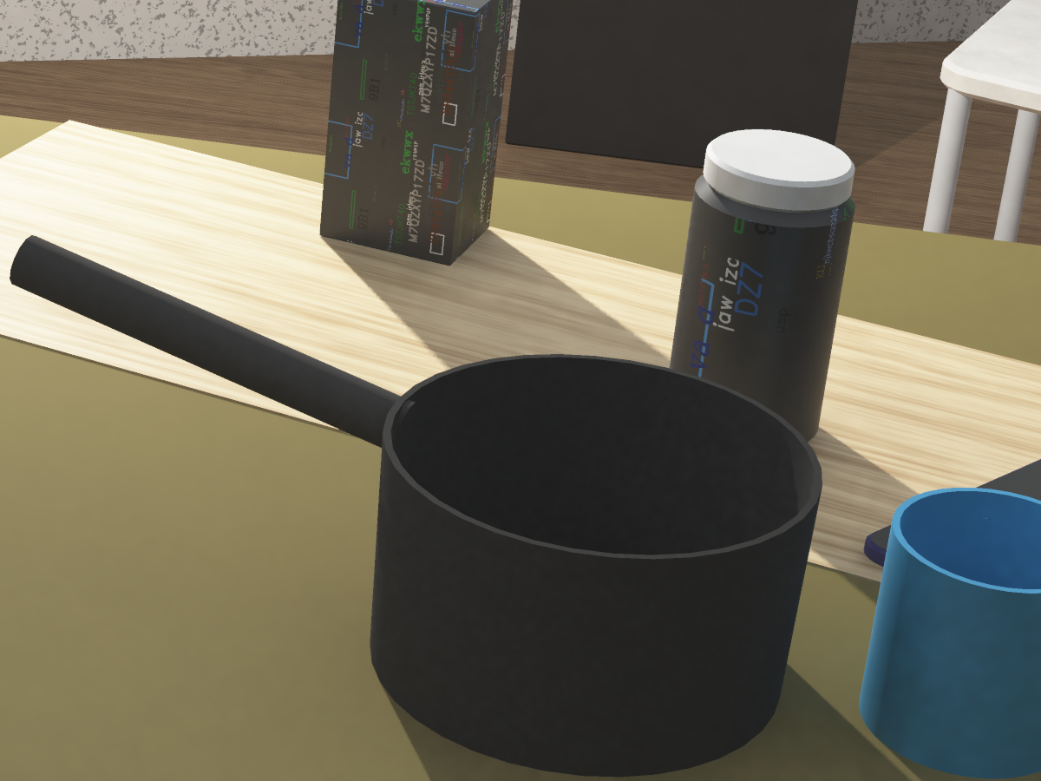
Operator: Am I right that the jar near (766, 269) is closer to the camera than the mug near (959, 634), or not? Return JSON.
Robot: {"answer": false}
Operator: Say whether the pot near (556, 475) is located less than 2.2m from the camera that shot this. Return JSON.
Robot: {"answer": true}
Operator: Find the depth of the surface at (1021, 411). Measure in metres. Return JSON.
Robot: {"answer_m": 1.37}
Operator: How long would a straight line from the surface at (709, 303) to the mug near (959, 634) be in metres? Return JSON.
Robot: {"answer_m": 0.27}
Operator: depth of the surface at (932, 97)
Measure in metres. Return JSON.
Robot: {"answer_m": 4.40}
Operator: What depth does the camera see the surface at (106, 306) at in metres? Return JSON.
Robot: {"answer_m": 1.12}
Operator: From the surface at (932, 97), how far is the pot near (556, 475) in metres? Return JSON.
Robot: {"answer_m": 3.33}
